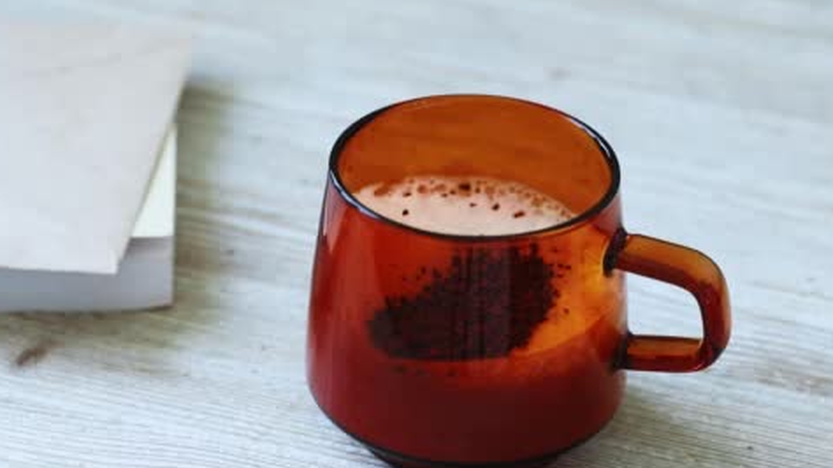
| the glass mug handle grip opening | 3.1 cm. |
| the mug rim at [480, 238] ↔ the glass mug handle at [691, 282] distance | 6.5 cm. |
| longest extent of the mug rim | 8.4 cm. |
